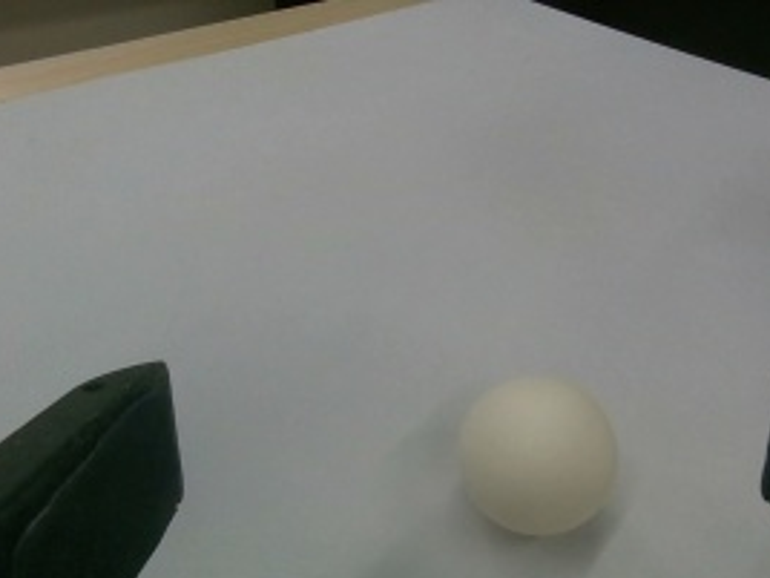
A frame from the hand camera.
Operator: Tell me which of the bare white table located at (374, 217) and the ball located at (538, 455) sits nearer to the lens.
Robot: The ball.
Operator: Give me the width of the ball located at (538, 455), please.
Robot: Roughly 37 mm.
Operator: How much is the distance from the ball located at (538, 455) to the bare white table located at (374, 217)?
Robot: Roughly 152 mm.
